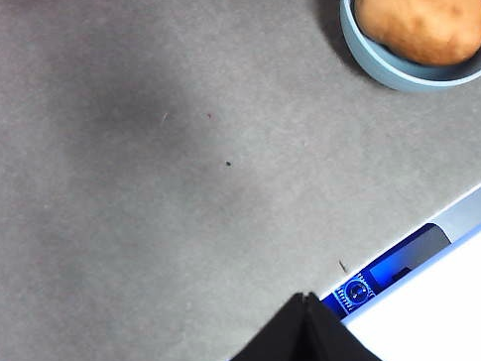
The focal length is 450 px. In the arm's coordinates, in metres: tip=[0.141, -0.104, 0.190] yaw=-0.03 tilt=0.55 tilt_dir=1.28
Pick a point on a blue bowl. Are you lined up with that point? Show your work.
Blue bowl: pixel (401, 74)
Going straight down, the gripper lands at: (262, 306)
Error right in the image ≈ 0.083 m
Error up in the image ≈ 0.147 m
Image right, in the arm's axes = (cos(yaw), sin(yaw)) = (cos(-0.03), sin(-0.03)) = (1.000, -0.030)
Image up, in the arm's axes = (-sin(yaw), cos(yaw)) = (0.030, 1.000)
Move = error right · image right + error up · image up = 0.083 · (1.000, -0.030) + 0.147 · (0.030, 1.000) = (0.087, 0.145) m
New position = tip + move = (0.141, -0.104) + (0.087, 0.145) = (0.228, 0.041) m
Distance to move = √(0.087² + 0.145²) = 0.169 m
Lined up (within 0.02 m)? 0.169 ≥ 0.02, so no
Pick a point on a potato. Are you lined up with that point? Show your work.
Potato: pixel (429, 20)
Going straight down, the gripper lands at: (262, 306)
Error right in the image ≈ 0.103 m
Error up in the image ≈ 0.185 m
Image right, in the arm's axes = (cos(yaw), sin(yaw)) = (cos(-0.03), sin(-0.03)) = (1.000, -0.030)
Image up, in the arm's axes = (-sin(yaw), cos(yaw)) = (0.030, 1.000)
Move = error right · image right + error up · image up = 0.103 · (1.000, -0.030) + 0.185 · (0.030, 1.000) = (0.109, 0.182) m
New position = tip + move = (0.141, -0.104) + (0.109, 0.182) = (0.250, 0.078) m
Distance to move = √(0.109² + 0.182²) = 0.212 m
Lined up (within 0.02 m)? 0.212 ≥ 0.02, so no
